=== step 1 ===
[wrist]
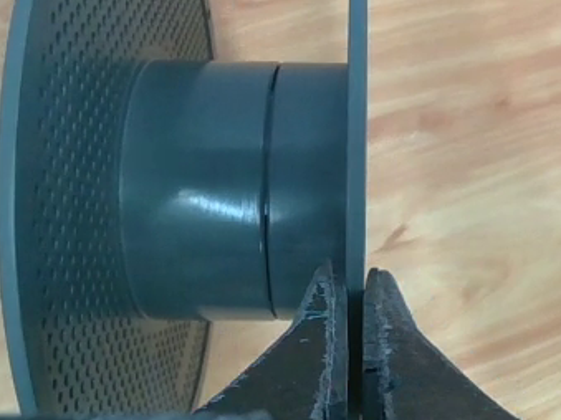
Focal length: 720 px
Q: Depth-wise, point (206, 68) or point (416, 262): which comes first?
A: point (206, 68)
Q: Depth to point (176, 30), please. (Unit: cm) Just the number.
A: 22.0
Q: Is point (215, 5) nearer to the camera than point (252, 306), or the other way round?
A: point (252, 306)
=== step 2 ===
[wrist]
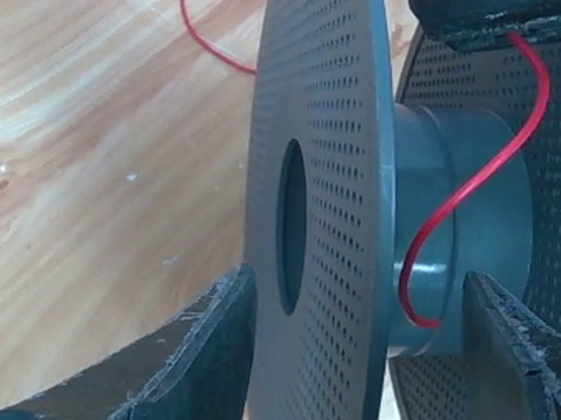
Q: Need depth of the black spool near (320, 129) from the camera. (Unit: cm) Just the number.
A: 16.8
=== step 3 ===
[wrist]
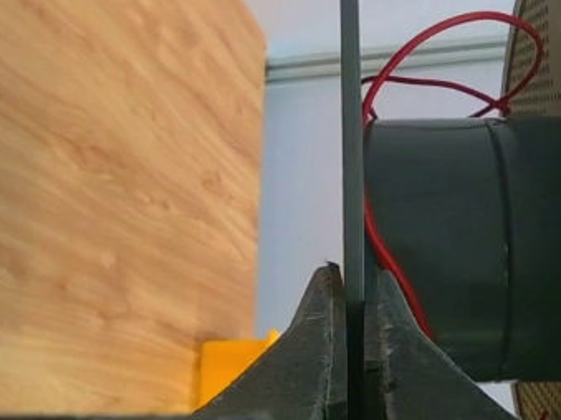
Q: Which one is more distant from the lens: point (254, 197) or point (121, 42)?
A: point (254, 197)
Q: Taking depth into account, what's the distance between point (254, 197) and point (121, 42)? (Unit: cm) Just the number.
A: 35.3
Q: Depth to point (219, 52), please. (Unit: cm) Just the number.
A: 84.8
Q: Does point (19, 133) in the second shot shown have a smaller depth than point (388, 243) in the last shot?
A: no
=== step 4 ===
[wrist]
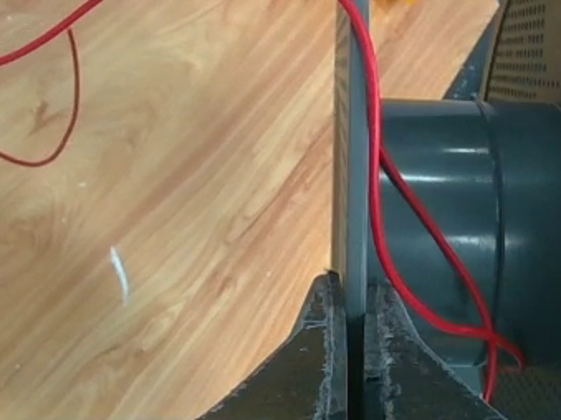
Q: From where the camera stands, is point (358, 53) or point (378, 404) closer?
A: point (378, 404)
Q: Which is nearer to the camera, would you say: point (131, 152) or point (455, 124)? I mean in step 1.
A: point (131, 152)
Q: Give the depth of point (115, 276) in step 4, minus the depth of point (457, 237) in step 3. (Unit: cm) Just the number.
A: 23.5
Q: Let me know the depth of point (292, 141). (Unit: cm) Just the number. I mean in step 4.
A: 52.5
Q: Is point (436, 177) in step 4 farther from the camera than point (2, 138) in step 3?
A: no
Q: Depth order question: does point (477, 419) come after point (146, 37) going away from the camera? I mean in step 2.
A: no
